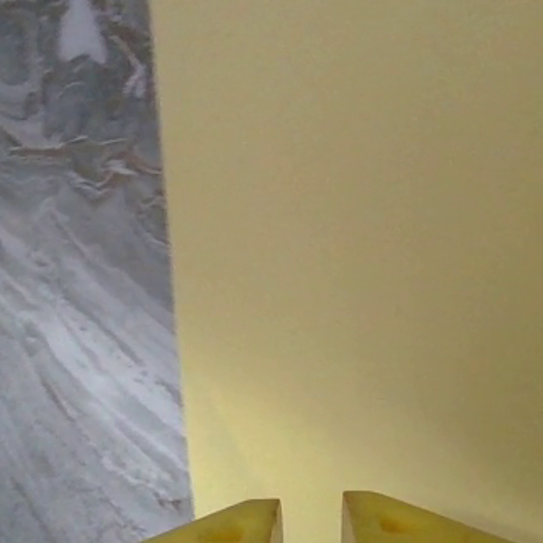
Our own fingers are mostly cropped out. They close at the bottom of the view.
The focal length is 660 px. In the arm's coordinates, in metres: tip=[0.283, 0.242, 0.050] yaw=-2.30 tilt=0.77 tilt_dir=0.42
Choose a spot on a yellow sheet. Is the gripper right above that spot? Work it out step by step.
Yellow sheet: at (365, 31)
Spot straight below the gripper: (437, 449)
Error right in the image: about -0.013 m
Error up in the image: about 0.074 m
Image right, in the arm's axes = (cos(yaw), sin(yaw)) = (cos(-2.30), sin(-2.30)) = (-0.666, -0.746)
Image up, in the arm's axes = (-sin(yaw), cos(yaw)) = (0.746, -0.666)
Move = error right * image right + error up * image up = -0.013 * (-0.666, -0.746) + 0.074 * (0.746, -0.666) = (0.064, -0.040) m
New position = tip + move = (0.283, 0.242) + (0.064, -0.040) = (0.347, 0.202) m
Distance to move = sqrt(0.064^2 + (-0.040)^2) = 0.075 m
Lined up (within 0.02 m)? 0.075 >= 0.02, so no
